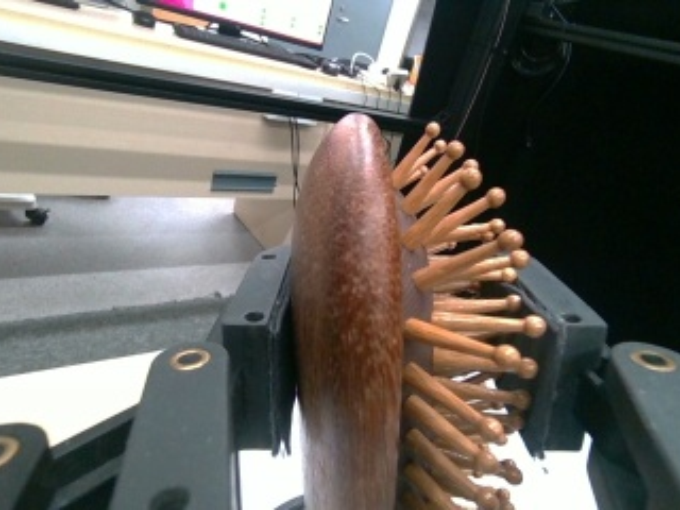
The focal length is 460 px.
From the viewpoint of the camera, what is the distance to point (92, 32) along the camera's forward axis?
101.8 cm

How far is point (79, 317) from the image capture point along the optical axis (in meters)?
1.27

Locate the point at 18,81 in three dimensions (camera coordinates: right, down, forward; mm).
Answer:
(-707, -381, 1010)

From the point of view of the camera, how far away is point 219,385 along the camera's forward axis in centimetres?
6.5

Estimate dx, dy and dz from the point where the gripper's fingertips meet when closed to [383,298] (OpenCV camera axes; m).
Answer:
(-0.004, -0.001, -0.045)

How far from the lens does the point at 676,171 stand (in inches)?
40.69

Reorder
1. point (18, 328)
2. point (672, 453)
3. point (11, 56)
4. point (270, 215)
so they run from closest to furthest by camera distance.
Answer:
point (672, 453)
point (11, 56)
point (18, 328)
point (270, 215)

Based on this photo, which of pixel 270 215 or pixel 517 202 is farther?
pixel 270 215

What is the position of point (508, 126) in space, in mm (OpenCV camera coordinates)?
(496, -377, 1346)

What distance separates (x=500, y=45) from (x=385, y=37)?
4.15 metres

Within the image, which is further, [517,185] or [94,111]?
[517,185]

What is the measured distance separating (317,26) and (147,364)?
4.945 ft

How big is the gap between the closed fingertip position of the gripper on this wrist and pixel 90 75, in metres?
0.88

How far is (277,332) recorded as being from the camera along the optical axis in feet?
0.26

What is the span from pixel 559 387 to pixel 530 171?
1400 millimetres

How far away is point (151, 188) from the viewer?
1.31 metres

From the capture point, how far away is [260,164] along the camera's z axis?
1.44m

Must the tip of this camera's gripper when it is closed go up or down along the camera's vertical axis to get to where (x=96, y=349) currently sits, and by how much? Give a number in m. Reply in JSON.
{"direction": "down", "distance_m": 0.236}

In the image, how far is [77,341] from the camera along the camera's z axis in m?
1.19

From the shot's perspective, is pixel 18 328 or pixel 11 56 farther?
pixel 18 328

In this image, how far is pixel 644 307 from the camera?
112.1cm

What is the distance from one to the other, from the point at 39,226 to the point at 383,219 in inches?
72.70

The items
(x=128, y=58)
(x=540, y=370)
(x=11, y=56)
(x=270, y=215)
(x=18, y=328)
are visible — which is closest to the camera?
(x=540, y=370)

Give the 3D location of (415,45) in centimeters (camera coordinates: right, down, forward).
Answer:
(77.5, -215.0, 471.7)

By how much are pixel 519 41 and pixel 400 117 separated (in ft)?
1.31

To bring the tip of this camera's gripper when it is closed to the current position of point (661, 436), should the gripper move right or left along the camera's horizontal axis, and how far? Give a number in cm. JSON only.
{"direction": "right", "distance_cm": 2.9}

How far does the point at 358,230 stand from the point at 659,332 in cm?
129.9
